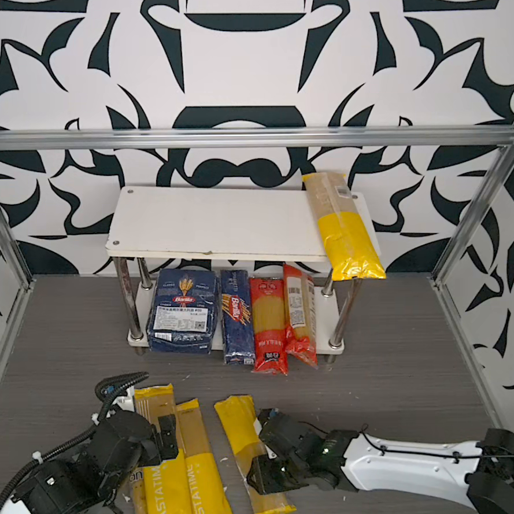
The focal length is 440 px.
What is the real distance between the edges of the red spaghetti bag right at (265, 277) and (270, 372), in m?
0.27
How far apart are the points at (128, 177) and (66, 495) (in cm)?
76.4
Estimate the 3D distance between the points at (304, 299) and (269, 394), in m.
0.24
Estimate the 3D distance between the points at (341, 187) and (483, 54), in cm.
36.2
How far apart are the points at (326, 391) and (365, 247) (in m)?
0.38
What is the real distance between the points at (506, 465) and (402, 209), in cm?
77.9
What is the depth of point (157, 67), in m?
0.85
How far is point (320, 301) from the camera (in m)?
1.10
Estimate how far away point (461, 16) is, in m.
0.78
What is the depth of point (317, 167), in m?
1.04
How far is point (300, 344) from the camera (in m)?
0.95
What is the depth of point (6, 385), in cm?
103.1
